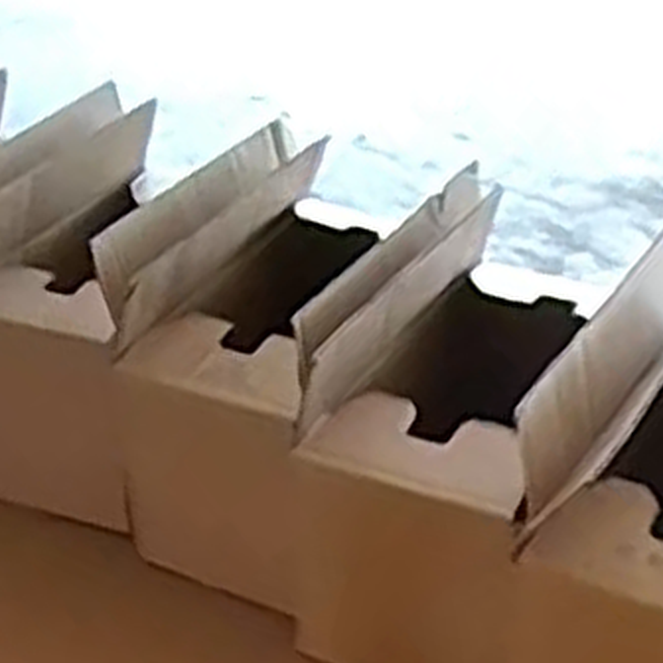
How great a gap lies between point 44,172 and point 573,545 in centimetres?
42.0

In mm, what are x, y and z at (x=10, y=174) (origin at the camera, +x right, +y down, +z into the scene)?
(-207, -102, 812)

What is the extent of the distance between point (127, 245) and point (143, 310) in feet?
0.15

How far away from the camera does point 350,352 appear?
27.43 inches

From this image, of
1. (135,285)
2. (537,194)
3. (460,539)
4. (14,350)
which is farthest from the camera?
(537,194)

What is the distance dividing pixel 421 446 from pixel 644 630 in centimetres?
15.7

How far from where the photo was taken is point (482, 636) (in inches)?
26.62

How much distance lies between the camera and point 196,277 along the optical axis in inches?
31.39

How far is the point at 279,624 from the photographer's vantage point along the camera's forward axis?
77.8cm

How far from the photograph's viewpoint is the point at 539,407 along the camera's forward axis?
0.63 metres

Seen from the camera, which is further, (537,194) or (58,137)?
(537,194)

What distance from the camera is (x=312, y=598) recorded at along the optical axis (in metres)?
0.75

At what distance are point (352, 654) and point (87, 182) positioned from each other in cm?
36.6

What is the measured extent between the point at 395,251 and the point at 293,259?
0.13 metres

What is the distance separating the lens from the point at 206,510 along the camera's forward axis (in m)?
0.84

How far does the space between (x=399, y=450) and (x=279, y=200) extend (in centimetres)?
22.8

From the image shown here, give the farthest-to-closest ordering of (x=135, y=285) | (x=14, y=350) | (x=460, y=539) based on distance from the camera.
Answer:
(x=14, y=350)
(x=135, y=285)
(x=460, y=539)

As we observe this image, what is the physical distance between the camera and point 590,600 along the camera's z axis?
61.2 centimetres

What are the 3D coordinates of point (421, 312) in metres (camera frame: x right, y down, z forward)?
(0.054, -0.011, 0.781)

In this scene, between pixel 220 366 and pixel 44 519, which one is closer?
pixel 220 366

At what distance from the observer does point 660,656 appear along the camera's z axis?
1.984 ft

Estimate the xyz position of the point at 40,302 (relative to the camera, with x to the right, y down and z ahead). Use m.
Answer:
(-0.190, -0.019, 0.818)

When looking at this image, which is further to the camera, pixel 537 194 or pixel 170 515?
pixel 537 194
